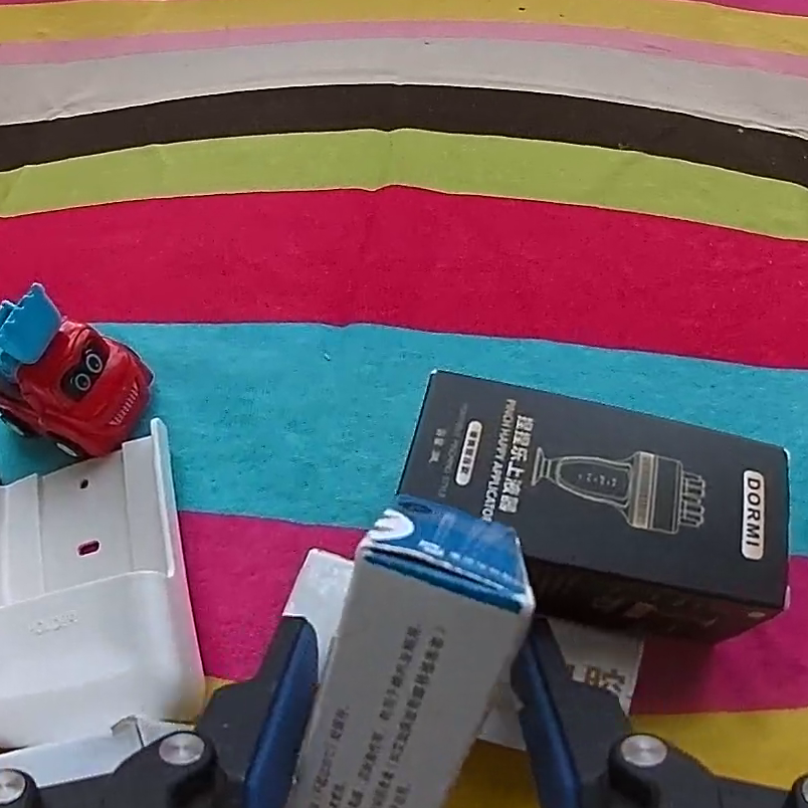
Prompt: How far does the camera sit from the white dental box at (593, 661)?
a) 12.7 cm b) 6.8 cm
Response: a

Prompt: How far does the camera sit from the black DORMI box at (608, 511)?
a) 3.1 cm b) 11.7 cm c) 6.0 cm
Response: b

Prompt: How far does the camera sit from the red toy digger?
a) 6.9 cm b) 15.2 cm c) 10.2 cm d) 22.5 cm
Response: b

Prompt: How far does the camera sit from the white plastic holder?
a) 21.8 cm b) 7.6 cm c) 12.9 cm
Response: c

